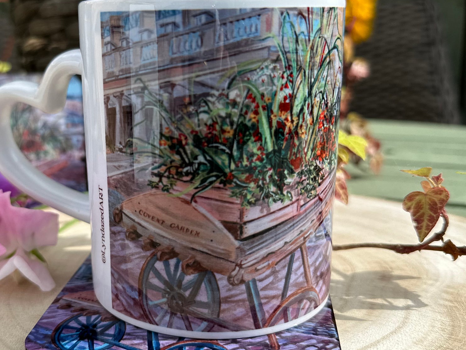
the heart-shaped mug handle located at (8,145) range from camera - 27.5 cm.
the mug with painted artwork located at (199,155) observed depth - 21.7 cm.
